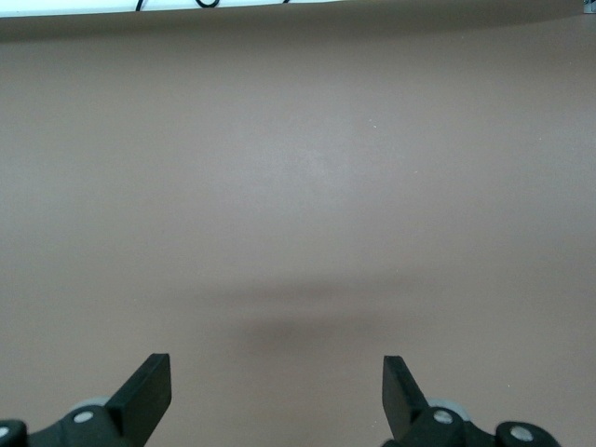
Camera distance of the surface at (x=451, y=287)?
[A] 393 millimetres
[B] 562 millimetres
B

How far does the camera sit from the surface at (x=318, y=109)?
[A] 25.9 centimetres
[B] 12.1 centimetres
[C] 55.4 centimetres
C

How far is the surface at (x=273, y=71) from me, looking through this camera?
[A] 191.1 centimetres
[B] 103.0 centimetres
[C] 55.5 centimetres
C

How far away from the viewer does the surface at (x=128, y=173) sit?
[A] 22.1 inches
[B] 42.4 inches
A

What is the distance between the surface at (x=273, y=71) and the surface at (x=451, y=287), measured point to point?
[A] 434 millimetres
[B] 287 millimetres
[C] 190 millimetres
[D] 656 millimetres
A

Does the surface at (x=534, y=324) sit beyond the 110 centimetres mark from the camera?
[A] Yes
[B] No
B

